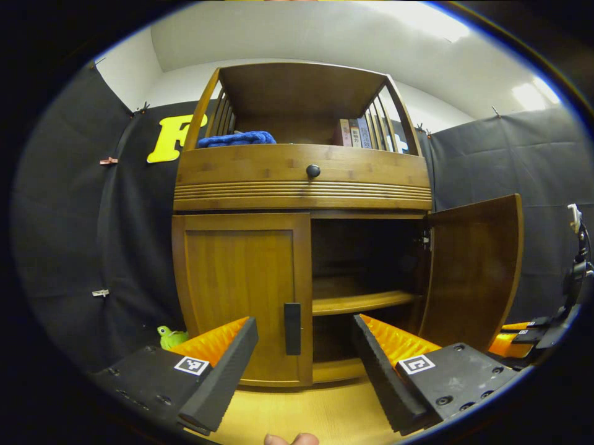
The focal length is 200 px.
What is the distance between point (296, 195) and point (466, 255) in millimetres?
359

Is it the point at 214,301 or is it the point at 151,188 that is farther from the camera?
the point at 151,188

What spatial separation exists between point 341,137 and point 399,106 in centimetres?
26.2

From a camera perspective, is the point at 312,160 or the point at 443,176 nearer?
the point at 312,160

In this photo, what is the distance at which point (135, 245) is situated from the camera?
2.323 ft

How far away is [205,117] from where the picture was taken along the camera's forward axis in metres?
0.818

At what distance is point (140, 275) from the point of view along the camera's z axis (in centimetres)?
70.4

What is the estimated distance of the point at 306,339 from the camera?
362 mm

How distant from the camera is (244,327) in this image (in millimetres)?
123

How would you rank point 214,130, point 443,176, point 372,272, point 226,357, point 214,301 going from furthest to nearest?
point 443,176 > point 372,272 > point 214,130 > point 214,301 > point 226,357

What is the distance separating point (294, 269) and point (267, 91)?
737 mm

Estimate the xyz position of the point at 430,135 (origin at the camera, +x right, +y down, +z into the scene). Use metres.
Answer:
(0.969, -0.736, 1.068)

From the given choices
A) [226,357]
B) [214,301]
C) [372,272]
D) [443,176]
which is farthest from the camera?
[443,176]

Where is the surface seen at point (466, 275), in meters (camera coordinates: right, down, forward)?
(0.324, 0.115, 0.263)

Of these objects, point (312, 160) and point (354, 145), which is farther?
point (354, 145)

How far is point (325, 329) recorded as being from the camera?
724 millimetres

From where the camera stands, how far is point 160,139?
29.78 inches

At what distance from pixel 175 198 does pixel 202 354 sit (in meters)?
0.369

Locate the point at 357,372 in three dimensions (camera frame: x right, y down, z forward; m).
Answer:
(0.175, 0.506, 0.405)

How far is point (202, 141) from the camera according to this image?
1.405ft

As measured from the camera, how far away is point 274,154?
0.382 m

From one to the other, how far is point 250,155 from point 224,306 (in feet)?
1.177

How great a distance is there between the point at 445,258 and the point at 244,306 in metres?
0.425
